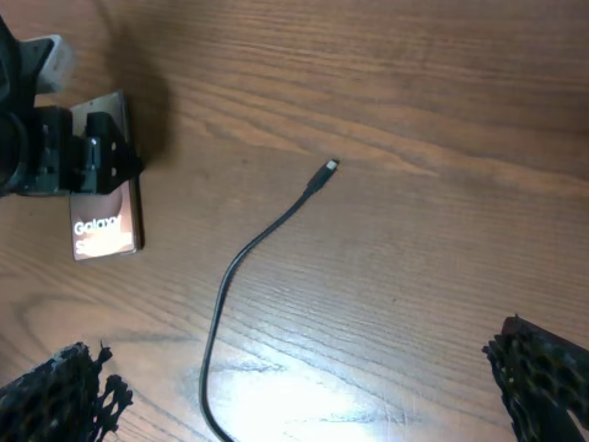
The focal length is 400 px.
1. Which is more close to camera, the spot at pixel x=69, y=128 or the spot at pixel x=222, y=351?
It looks like the spot at pixel x=69, y=128 is nearer.
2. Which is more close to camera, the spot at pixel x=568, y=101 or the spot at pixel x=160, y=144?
It looks like the spot at pixel x=568, y=101 is nearer.
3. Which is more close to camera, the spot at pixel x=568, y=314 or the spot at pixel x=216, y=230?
It looks like the spot at pixel x=568, y=314 is nearer.
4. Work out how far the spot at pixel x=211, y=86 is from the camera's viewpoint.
36.7 centimetres.
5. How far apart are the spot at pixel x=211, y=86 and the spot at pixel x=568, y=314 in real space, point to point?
33.9 centimetres or so.
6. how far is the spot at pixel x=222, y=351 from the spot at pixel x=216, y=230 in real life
About 10.6 centimetres apart.
